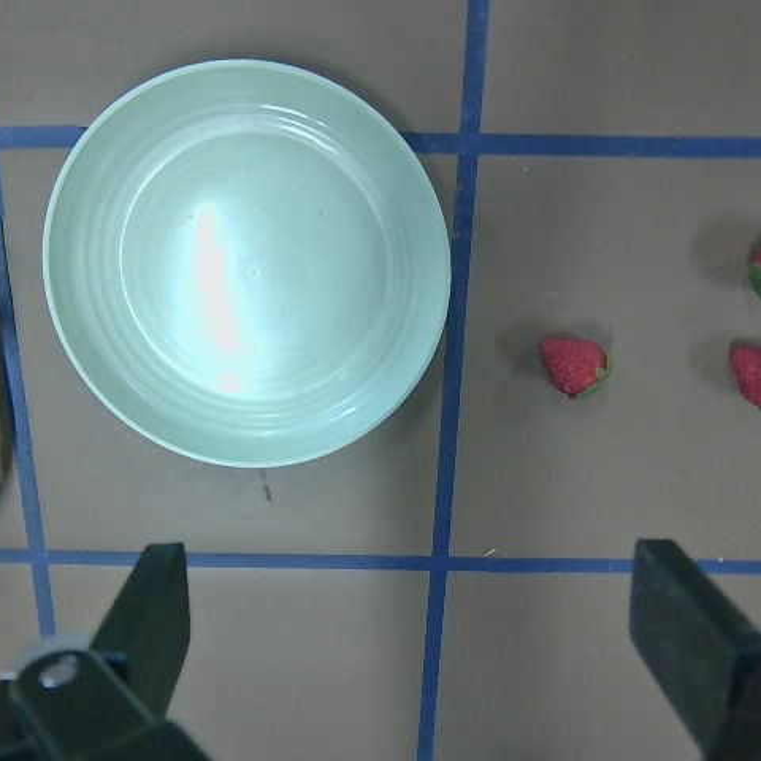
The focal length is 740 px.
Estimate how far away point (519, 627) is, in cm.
46.0
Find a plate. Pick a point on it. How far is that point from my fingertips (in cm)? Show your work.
Where the fingertips would meet: at (408, 558), depth ≈ 15.9 cm
Plate: at (244, 237), depth ≈ 37.4 cm
Ahead = object depth − fingertip depth = 37.4 − 15.9 = 21.5 cm
Right of the fingertips ≈ -6.7 cm
Down from the fingertips ≈ -11.0 cm
Total distance = √(ahead² + right² + down²) = √(21.5² + (-6.7)² + (-11.0)²) = 25.1 cm
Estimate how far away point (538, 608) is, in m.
0.46
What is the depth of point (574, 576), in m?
0.45
